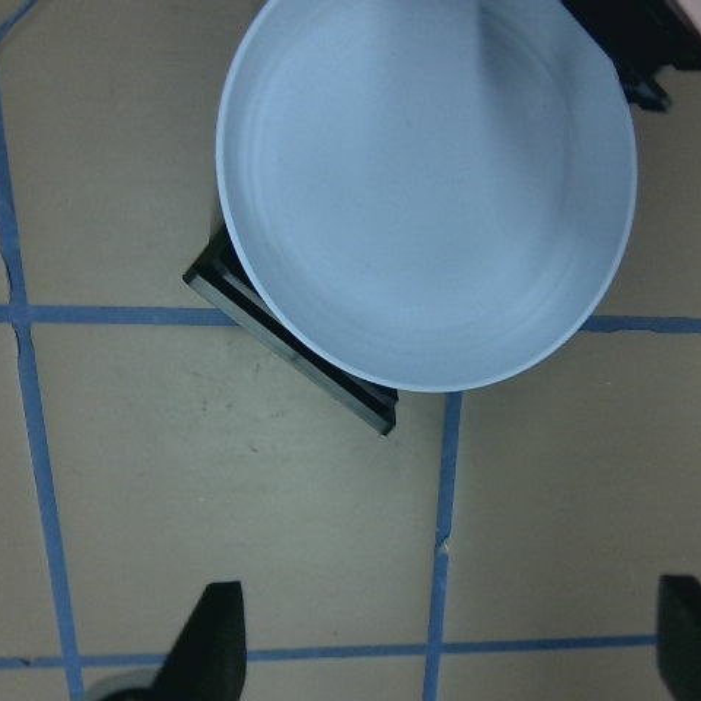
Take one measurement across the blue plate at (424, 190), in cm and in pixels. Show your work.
Actual size ≈ 18.5 cm
Opposite edges: (222, 217), (633, 217)
Size in the image = 633 - 222 = 411 px
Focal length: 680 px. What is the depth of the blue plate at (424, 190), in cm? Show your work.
Distance from the camera = focal length * actual size / size in the image = 680 * 18.5 / 411 = 30.6 cm
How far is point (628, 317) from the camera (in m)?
0.38
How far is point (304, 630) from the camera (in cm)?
42.3
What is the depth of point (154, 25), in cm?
30.5
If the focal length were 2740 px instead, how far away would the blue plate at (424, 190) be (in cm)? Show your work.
Distance from the camera = focal length * actual size / size in the image = 2740 * 18.5 / 411 = 123.3 cm
